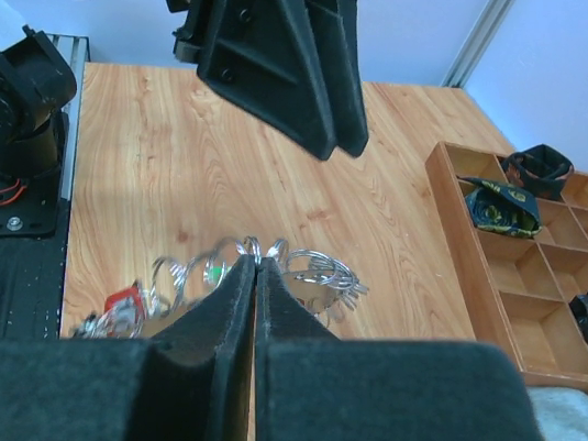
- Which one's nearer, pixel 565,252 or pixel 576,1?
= pixel 565,252
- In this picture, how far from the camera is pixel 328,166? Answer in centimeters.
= 60.7
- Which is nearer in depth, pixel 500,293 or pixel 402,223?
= pixel 500,293
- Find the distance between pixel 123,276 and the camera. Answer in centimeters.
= 41.4
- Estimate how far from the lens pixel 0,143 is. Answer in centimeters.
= 39.6
